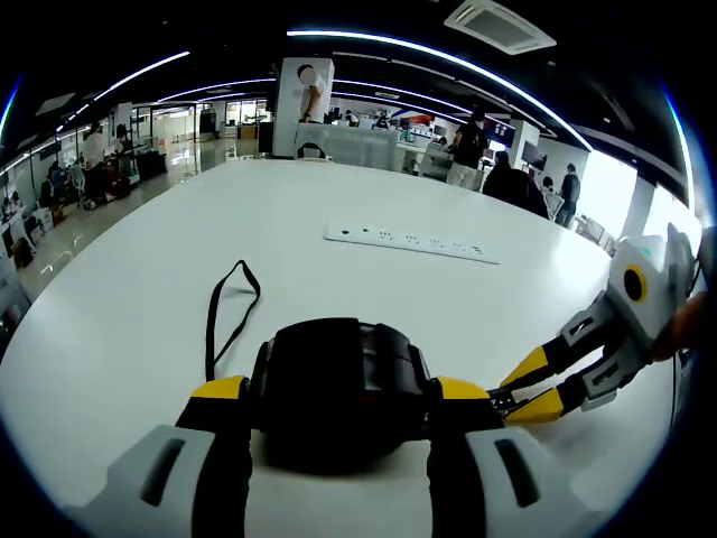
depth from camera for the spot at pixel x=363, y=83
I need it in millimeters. 4605 millimeters
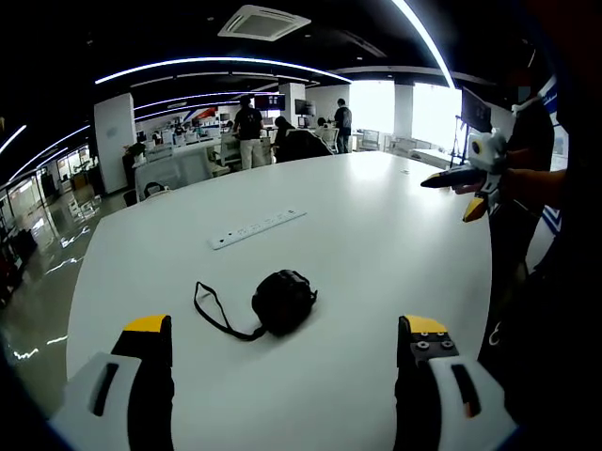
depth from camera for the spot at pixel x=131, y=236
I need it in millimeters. 493 millimeters
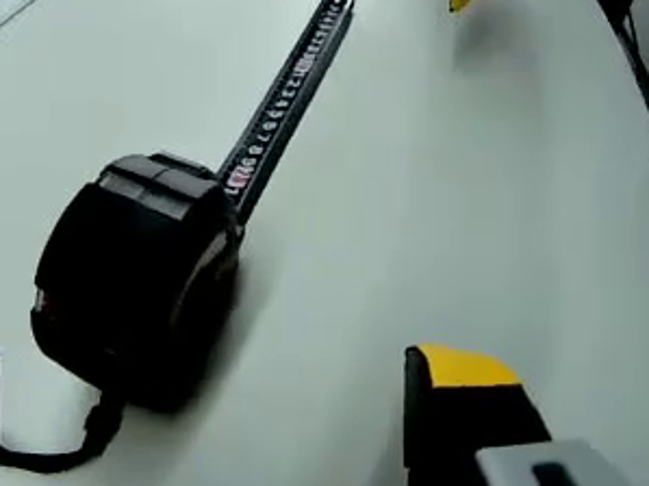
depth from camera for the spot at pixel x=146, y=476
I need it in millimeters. 156 millimeters
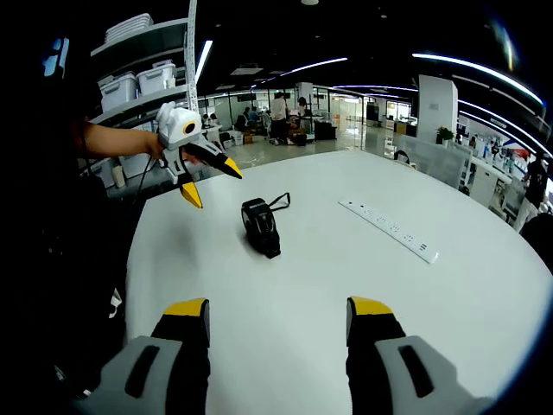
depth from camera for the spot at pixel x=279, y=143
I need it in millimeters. 4459 millimeters
